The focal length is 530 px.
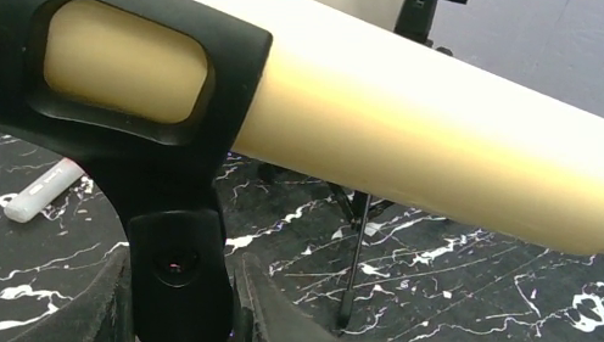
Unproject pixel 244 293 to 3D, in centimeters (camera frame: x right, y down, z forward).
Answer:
(-1.2, 2.6, 10.9)

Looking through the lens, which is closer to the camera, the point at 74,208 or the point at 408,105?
the point at 408,105

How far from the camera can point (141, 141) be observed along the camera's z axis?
9.0 centimetres

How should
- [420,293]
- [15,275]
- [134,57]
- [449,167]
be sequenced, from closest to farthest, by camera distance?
[134,57], [449,167], [15,275], [420,293]

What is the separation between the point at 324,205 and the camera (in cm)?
45.4

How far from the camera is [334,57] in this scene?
0.313 feet

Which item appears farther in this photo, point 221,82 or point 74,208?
point 74,208

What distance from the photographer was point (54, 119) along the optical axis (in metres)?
0.084

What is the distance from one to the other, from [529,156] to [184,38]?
0.068 meters

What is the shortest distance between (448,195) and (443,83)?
0.022m

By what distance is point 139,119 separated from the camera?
90mm

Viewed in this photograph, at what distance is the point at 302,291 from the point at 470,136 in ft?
0.922

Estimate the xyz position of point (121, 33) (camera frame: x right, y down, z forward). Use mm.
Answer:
(-29, -22, 83)

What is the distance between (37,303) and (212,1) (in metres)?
0.304

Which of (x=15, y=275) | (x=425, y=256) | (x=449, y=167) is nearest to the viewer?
(x=449, y=167)

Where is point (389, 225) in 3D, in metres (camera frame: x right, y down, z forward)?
(0.069, 0.045, 0.443)

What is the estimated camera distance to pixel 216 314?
4.63 inches

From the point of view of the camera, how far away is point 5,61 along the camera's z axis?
78 mm

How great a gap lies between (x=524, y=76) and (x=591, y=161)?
544mm

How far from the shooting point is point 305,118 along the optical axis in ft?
0.314

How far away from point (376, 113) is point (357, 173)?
0.041 feet

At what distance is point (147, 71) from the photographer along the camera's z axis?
0.086m

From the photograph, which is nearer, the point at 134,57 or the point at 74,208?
the point at 134,57
